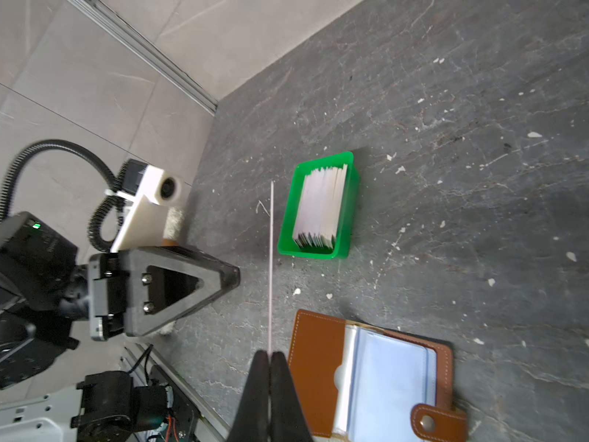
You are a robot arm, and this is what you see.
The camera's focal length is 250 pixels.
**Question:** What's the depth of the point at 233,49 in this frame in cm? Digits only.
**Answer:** 66.0

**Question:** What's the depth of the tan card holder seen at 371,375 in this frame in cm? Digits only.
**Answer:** 25.0

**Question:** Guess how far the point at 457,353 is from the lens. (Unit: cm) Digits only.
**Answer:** 22.6

